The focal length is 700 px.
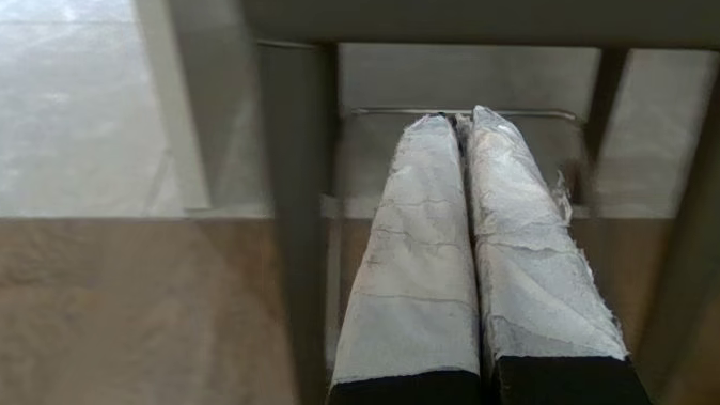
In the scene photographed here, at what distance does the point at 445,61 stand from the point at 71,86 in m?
0.703

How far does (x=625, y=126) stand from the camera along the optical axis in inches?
46.30

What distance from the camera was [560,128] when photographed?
1125mm

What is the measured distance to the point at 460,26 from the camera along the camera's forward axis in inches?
16.31

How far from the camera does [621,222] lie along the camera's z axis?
1.021 meters

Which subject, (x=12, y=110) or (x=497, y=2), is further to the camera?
(x=12, y=110)

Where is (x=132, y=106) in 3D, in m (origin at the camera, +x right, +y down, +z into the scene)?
(-0.404, -0.172, 1.259)

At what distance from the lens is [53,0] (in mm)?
1551

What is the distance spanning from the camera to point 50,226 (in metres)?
1.036

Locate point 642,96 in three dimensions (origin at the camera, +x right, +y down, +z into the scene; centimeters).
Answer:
(51.8, -19.4, 124.3)

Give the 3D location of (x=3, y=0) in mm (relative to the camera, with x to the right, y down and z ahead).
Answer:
(-781, -445, 1548)

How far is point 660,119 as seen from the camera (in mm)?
1194

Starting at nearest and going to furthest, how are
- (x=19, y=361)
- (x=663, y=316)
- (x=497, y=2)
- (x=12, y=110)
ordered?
(x=497, y=2), (x=663, y=316), (x=19, y=361), (x=12, y=110)

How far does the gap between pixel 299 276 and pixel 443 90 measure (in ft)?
2.542

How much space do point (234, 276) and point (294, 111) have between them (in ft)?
1.757

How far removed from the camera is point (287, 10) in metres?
0.414

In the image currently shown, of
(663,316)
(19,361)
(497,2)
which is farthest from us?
(19,361)

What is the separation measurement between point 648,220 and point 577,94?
1.052ft

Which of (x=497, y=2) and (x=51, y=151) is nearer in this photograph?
(x=497, y=2)

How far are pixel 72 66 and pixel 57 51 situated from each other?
2.78 inches

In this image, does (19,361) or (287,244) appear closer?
(287,244)

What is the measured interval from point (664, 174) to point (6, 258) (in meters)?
0.988

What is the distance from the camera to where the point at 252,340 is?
887 millimetres
